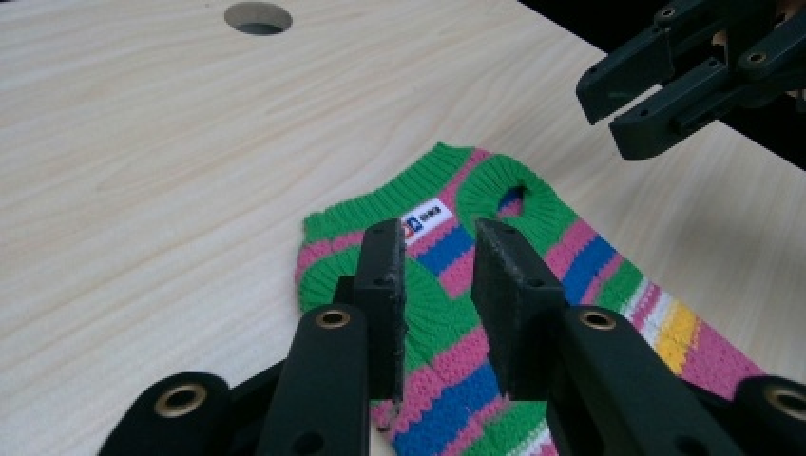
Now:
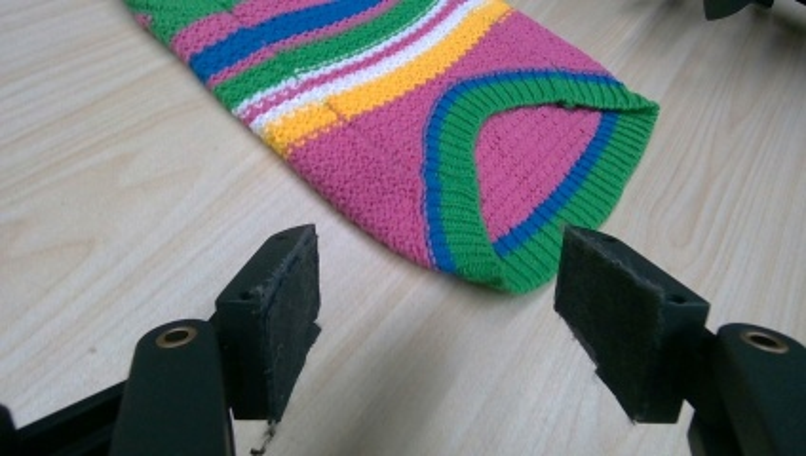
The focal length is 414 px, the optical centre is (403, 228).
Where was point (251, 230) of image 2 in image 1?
out of view
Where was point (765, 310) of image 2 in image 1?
out of view
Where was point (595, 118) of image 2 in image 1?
hidden
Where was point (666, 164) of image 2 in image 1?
out of view
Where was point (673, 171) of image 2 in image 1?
out of view
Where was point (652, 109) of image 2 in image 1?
out of view
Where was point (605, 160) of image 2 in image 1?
out of view
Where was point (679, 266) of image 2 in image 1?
out of view
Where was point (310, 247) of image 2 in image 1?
on the gripper
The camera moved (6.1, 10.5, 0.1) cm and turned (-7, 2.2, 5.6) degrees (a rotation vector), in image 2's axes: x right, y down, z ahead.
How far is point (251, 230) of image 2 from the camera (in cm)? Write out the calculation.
Match in image 1: out of view, so can't triangulate
Depth by eye ≈ 14.6 cm
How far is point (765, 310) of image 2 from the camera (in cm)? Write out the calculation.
Match in image 1: out of view, so can't triangulate
Depth by eye ≈ 16.7 cm
